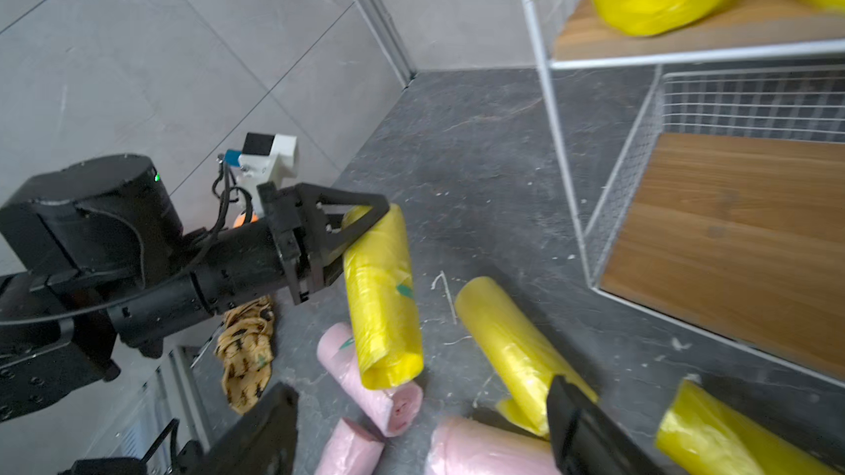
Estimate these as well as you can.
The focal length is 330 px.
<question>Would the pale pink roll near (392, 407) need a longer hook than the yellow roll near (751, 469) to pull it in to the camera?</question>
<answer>yes</answer>
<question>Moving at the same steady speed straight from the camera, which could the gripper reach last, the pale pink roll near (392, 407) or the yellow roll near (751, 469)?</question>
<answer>the pale pink roll</answer>
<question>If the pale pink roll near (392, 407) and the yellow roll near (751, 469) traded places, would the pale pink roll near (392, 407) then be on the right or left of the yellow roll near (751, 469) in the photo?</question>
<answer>right</answer>
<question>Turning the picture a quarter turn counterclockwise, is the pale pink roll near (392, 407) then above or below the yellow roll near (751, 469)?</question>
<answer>below</answer>
